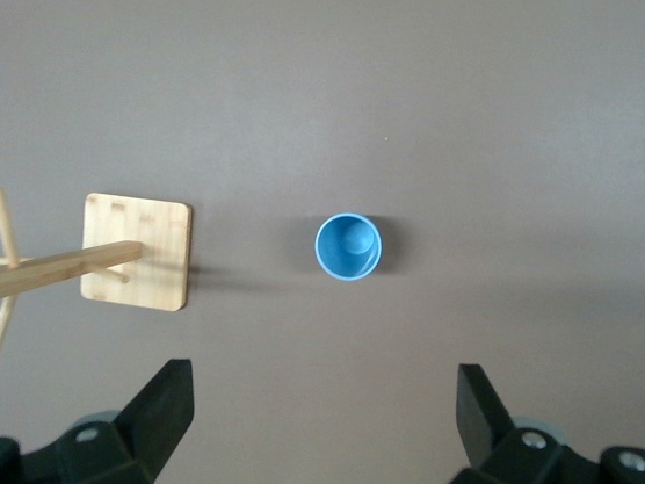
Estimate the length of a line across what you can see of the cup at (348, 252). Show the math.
Physical span ≈ 8.7 cm
Edge pixels: (348, 212), (348, 280)
Span in pixels = 280 − 212 = 68 px
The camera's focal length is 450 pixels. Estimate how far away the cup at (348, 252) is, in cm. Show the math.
Depth = focal length × physical span ÷ span in pixels = 450 × 8.7 ÷ 68 = 57.6 cm
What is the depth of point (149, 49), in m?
0.649
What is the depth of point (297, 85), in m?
0.631
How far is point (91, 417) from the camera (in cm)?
69.7
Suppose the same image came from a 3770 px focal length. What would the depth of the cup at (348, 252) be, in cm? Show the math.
Depth = focal length × physical span ÷ span in pixels = 3770 × 8.7 ÷ 68 = 482.3 cm
